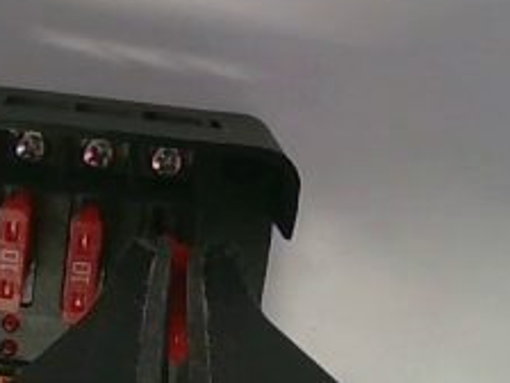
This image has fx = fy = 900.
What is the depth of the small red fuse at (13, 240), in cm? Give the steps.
Physical size ~ 2.1 cm
Endpoints: (7, 311), (17, 193)
Size in the image = sqrt((17 - 7)**2 + (311 - 193)**2) = 118 px
Depth = focal length * physical size / size in the image = 900 * 2.1 / 118 = 16.0 cm
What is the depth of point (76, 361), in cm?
9.2
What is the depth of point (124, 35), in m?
0.179
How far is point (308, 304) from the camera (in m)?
0.194
